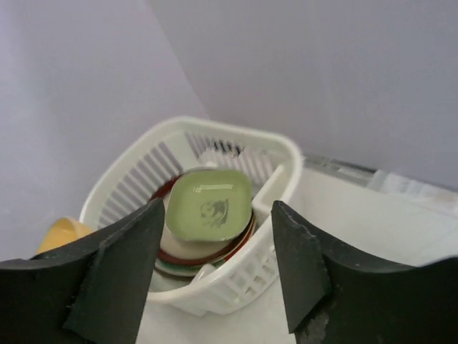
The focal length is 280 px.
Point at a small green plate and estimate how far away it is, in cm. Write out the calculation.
Pixel: (209, 209)
Edge pixels: (168, 205), (250, 205)
Size in the image = 250 - 168 = 82 px
True size ~ 14.5 cm
Distance from the camera = focal length * true size / size in the image = 280 * 14.5 / 82 = 49.5 cm
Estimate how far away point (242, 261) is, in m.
0.335
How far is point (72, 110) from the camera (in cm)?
57.4
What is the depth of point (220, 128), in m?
0.533
